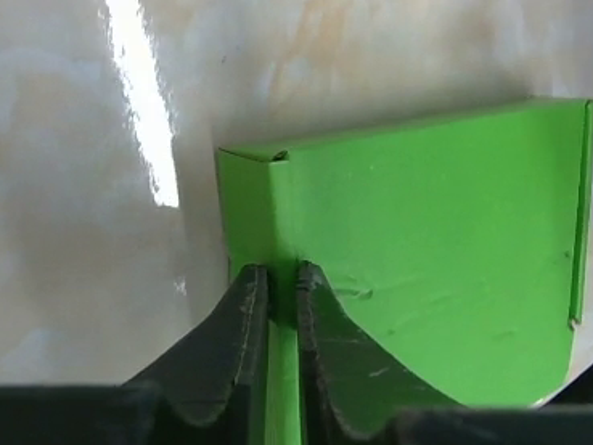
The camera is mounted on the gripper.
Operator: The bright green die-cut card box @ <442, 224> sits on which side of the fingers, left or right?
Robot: Right
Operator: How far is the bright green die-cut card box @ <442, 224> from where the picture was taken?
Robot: 0.171 meters
